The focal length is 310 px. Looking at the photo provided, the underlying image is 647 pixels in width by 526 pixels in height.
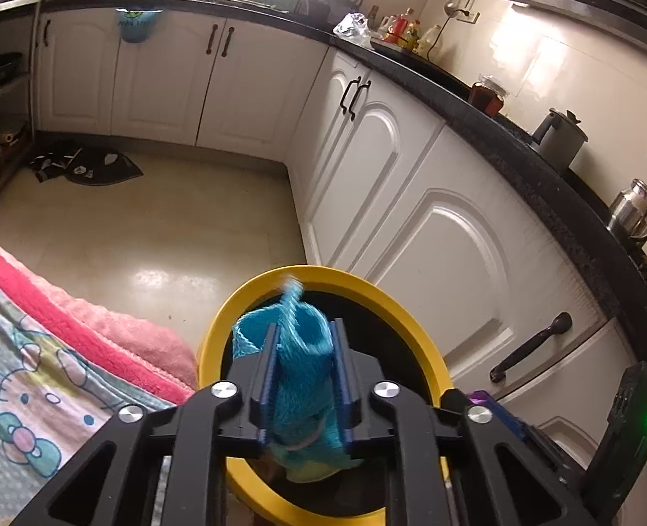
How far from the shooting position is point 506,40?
2.663ft

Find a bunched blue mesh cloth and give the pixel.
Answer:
[303, 352]

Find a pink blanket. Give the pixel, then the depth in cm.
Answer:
[71,322], 14.5 cm

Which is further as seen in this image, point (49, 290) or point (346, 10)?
point (346, 10)

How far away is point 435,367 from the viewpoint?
1.051 feet

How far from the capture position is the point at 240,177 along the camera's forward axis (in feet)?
4.283

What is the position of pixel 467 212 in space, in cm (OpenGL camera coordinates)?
(20.6, 7.0, -39.8)

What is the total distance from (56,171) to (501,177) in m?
1.457

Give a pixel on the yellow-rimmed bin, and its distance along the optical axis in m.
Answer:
(403,316), 0.350 m

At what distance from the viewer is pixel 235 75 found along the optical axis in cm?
99.4

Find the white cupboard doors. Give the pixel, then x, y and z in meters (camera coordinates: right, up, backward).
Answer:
[442, 243], at (0.182, 0.030, -0.440)

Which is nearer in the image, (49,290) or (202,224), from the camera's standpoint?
(49,290)

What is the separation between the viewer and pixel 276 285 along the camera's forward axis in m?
0.289

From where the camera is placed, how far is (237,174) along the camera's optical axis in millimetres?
1316

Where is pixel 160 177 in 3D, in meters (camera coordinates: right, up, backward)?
(-0.678, 0.359, -1.116)

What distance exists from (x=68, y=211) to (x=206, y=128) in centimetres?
66.8

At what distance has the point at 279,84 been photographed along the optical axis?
1.061 metres

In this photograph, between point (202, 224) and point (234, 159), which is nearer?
point (202, 224)

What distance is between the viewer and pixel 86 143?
0.993m

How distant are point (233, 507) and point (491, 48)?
1526 mm

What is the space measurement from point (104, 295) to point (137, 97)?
0.818m
